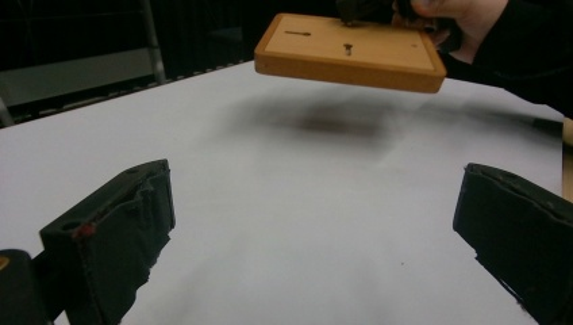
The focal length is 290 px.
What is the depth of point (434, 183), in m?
0.263
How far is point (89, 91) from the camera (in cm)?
166.9
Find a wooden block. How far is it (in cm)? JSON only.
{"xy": [391, 60], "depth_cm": 26.1}
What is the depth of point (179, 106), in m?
0.394
